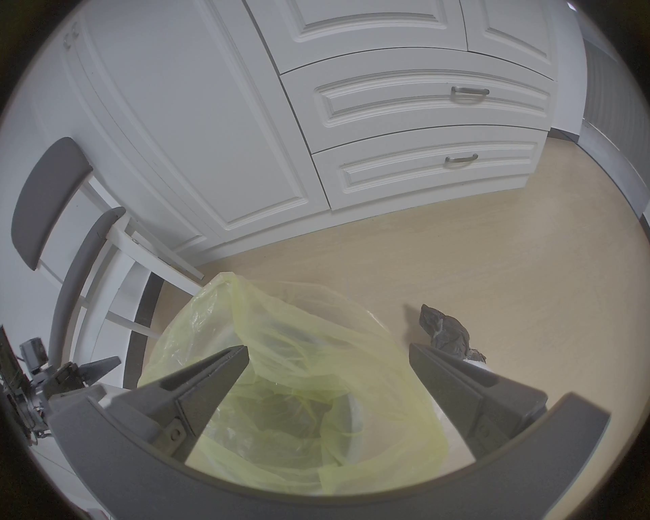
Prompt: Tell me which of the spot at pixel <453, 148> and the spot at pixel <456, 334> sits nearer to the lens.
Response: the spot at pixel <456, 334>

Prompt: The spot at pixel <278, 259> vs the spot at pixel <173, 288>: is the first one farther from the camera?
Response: no

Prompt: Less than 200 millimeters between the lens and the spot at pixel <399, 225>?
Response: no

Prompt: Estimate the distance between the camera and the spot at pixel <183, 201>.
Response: 424 millimeters

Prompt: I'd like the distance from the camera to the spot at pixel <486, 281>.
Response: 344 millimeters

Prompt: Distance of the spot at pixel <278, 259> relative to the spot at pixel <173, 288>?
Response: 629 millimeters

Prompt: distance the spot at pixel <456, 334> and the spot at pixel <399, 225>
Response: 366 millimeters

